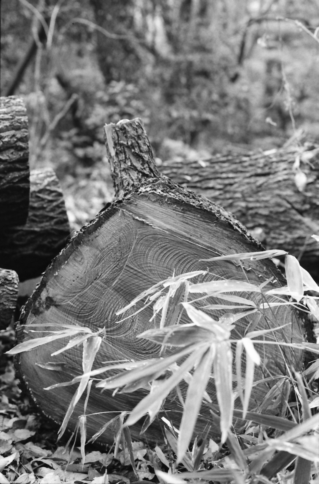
The image puts the cut log at pixel (129, 270) at a depth of 110 centimetres.
The narrow green leaf at pixel (194, 400) appears at a camera distance of 77 centimetres.
The spot at pixel (127, 311) sits 111 centimetres from the camera.
Given the spot at pixel (44, 255) and the spot at pixel (30, 371), the farther one from the lens is the spot at pixel (44, 255).
The distance from the camera to the spot at pixel (315, 196) is 158 centimetres.
